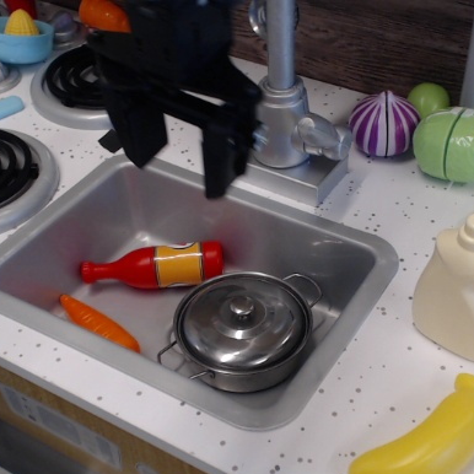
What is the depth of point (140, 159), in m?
0.41
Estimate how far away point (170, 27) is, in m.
0.33
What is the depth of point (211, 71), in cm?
35.9
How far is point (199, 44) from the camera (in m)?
0.35
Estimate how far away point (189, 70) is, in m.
0.35
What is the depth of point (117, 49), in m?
0.37
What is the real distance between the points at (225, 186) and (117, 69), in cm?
8.0
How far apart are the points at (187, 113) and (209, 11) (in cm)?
5.0
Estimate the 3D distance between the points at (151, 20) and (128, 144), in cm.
8.4
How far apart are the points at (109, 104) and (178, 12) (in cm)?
7.7
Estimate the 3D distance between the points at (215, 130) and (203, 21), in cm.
5.0
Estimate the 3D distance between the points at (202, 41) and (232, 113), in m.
0.04
